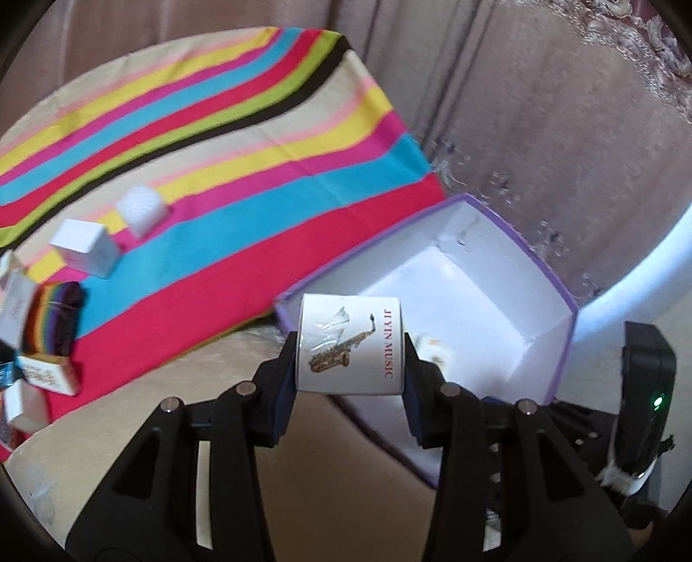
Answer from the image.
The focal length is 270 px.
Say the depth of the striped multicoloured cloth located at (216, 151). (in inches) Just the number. 12.4
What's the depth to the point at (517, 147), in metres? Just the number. 0.647
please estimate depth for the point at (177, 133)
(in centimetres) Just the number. 32.9
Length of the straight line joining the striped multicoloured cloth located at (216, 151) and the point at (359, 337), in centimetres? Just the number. 34.6
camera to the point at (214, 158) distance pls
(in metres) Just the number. 0.305
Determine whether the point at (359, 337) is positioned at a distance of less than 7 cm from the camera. No.
